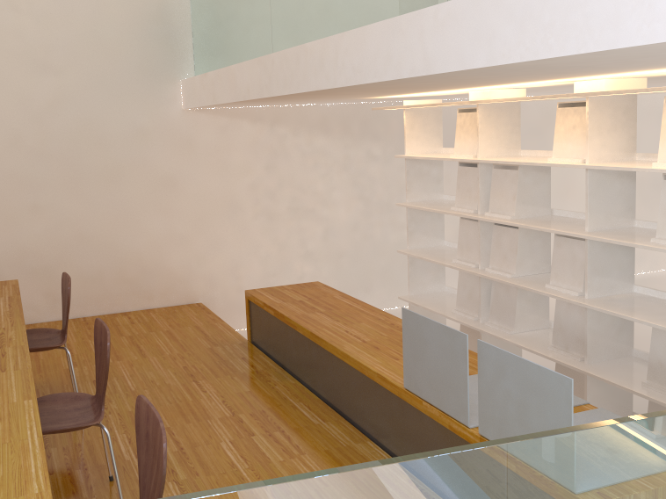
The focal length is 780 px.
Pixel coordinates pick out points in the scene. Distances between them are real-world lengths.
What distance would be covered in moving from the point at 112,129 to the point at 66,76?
0.51 metres

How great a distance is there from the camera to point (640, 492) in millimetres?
1699

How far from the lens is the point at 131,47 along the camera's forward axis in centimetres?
578

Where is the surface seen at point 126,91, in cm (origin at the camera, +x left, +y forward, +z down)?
(156, 581, -120)

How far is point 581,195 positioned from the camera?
7.67 m

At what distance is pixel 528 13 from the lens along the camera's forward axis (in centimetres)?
213

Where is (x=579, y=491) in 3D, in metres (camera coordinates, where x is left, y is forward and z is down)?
(-0.51, 1.64, 0.50)

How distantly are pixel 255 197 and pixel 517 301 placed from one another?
2.61 m

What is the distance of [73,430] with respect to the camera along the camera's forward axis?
269cm

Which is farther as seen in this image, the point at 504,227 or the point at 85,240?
the point at 85,240

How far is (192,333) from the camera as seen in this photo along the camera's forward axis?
5344 millimetres

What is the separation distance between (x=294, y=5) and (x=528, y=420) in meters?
2.48

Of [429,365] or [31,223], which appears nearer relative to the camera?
[429,365]

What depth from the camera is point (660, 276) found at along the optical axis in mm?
7957

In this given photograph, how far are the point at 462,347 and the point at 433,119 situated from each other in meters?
2.97

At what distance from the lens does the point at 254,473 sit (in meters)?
3.19

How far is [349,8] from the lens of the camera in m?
3.38

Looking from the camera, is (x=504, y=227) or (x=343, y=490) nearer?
(x=343, y=490)

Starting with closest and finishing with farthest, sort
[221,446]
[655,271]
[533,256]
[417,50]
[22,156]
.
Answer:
[417,50] → [221,446] → [533,256] → [22,156] → [655,271]

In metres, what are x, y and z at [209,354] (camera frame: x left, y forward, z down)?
(0.77, 4.84, 0.65)

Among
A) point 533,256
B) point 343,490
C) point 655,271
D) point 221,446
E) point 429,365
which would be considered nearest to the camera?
point 343,490

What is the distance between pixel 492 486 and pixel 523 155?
11.0 ft

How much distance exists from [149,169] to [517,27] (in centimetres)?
424
